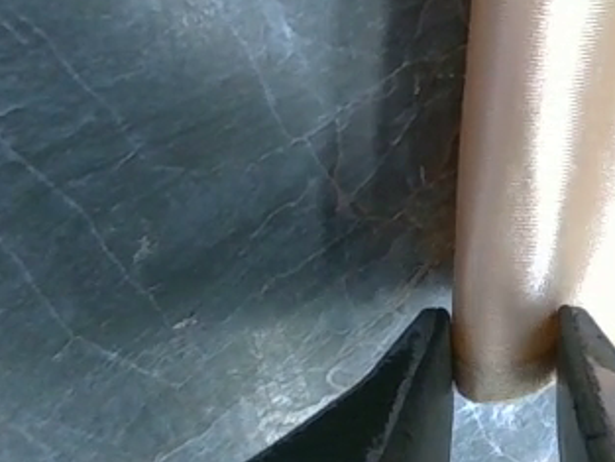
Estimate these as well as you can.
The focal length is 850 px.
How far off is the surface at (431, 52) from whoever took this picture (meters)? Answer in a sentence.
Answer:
Measured from the camera, the surface at (431, 52) is 0.135 meters away.
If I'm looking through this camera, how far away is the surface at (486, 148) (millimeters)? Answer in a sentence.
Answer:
The estimated depth of the surface at (486, 148) from the camera is 136 millimeters.
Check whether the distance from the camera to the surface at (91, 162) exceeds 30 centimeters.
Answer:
No.
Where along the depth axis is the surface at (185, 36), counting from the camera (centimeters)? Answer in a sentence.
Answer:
From the lens, the surface at (185, 36) is about 11.7 centimeters away.
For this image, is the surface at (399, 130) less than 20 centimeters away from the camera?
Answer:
Yes.
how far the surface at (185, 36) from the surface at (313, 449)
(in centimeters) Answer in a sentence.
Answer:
The distance of the surface at (185, 36) from the surface at (313, 449) is about 5.7 centimeters.
